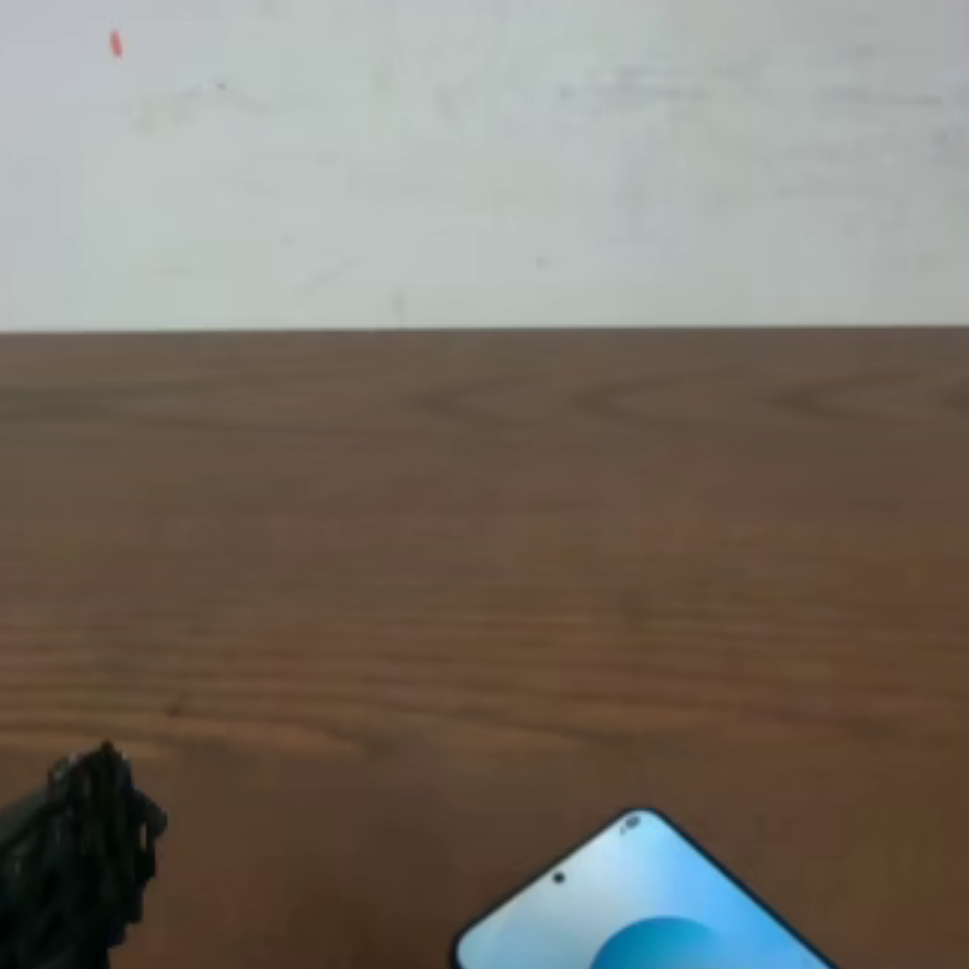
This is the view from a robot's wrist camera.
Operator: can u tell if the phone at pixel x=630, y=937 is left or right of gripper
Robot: right
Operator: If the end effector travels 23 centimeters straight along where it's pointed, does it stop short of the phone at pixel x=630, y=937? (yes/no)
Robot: No.
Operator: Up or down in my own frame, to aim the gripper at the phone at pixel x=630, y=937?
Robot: Down.
